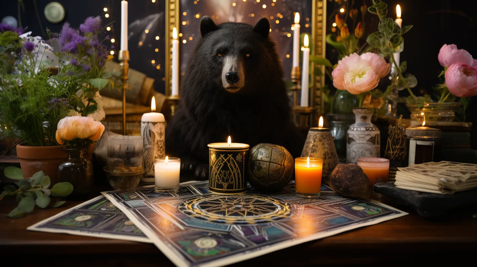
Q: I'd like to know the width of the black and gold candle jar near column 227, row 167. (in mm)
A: The real-world width of the black and gold candle jar near column 227, row 167 is close to 71 mm.
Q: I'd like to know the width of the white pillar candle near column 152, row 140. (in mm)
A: The real-world width of the white pillar candle near column 152, row 140 is close to 48 mm.
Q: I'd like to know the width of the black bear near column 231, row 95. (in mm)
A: The real-world width of the black bear near column 231, row 95 is close to 318 mm.
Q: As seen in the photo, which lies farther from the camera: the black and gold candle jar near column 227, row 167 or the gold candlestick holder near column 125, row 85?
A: Between the black and gold candle jar near column 227, row 167 and the gold candlestick holder near column 125, row 85, the more distant from the lens is the gold candlestick holder.
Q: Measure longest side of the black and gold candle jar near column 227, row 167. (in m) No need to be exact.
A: The longest side of the black and gold candle jar near column 227, row 167 is approximately 0.11 m.
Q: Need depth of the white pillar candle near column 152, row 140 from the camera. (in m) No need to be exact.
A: In camera coordinates, the white pillar candle near column 152, row 140 has a depth of 0.86 m.
